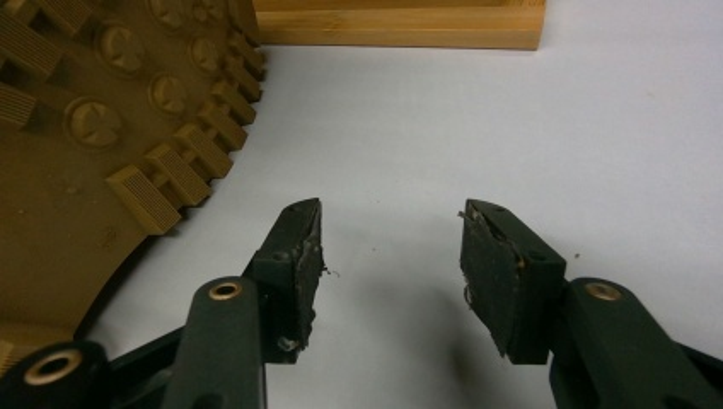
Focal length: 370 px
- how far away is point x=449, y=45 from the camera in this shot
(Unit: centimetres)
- Roughly 18.5 cm.
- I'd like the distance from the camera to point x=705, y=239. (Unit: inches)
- About 4.3 in.
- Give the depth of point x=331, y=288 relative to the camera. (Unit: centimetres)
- I'd estimate 12.8 cm.
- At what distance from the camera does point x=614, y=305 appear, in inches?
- 2.4 in, roughly.
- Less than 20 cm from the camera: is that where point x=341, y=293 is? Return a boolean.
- true
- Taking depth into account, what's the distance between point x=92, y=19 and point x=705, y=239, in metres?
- About 0.196 m.
